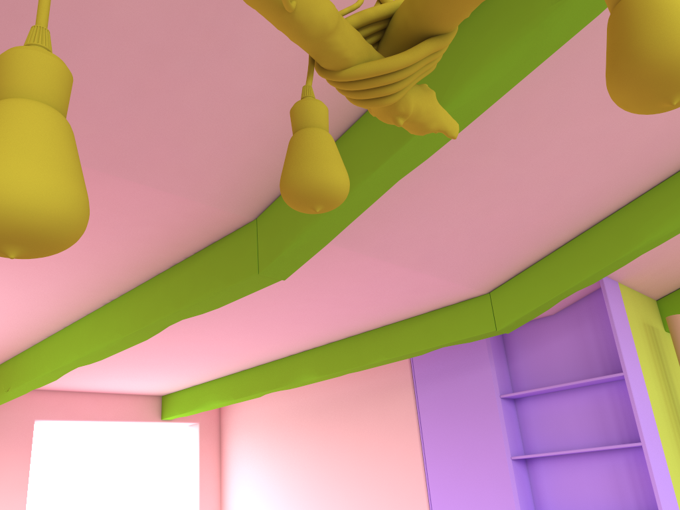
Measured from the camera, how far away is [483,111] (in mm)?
2081

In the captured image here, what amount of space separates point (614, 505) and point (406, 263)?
2457mm

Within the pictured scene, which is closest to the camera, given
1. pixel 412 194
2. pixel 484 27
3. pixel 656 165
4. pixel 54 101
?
pixel 54 101

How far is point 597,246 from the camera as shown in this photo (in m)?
3.61

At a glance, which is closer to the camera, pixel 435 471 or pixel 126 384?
pixel 435 471

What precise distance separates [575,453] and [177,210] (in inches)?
137

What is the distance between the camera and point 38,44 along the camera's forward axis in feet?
1.64

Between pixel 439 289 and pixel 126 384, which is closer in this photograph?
pixel 439 289

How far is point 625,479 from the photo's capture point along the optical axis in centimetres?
418

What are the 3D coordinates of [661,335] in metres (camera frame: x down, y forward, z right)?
(0.63, 4.98, 2.72)

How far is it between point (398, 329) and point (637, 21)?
13.4 ft

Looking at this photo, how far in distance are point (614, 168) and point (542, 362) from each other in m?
2.09

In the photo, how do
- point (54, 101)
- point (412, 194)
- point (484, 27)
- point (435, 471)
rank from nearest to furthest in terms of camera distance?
point (54, 101) → point (484, 27) → point (412, 194) → point (435, 471)

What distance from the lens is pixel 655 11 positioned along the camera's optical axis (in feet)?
1.86

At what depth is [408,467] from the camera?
5.19 m

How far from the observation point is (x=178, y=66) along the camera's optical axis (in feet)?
6.27

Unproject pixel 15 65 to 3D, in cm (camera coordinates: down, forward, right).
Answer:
(-16, 47, -26)

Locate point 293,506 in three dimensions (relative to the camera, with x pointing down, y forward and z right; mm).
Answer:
(2528, 6087, -484)

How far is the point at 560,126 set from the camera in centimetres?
273

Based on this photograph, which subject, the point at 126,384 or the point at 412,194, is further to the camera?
the point at 126,384

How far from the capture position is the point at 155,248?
2891 millimetres

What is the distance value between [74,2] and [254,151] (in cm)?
84

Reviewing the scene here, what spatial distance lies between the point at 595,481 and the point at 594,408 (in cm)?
52
